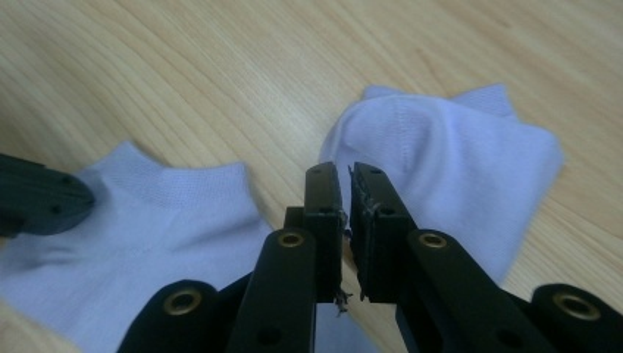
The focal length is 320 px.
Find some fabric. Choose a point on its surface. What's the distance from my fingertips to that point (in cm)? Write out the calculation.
Where the fingertips would meet: pixel (336, 194), depth ≈ 11.2 cm
Fabric: pixel (470, 162), depth ≈ 13.2 cm
Forward = object depth - fingertip depth = 13.2 - 11.2 = 2.0 cm
Right of the fingertips ≈ 5.7 cm
Down from the fingertips ≈ -1.2 cm
Total distance = √(forward² + right² + down²) = √(2.0² + 5.7² + (-1.2)²) = 6.2 cm
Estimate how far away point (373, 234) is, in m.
0.073
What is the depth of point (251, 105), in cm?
16.1
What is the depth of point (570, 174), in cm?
15.8
